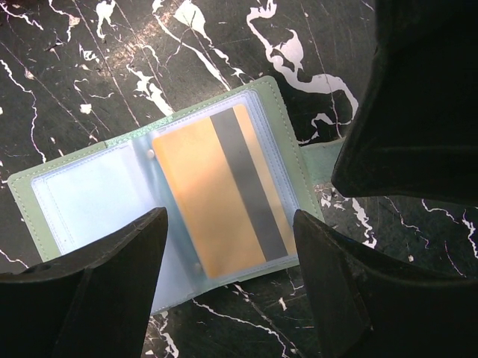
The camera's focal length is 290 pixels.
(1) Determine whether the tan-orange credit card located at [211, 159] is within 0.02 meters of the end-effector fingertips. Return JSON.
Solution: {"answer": false}
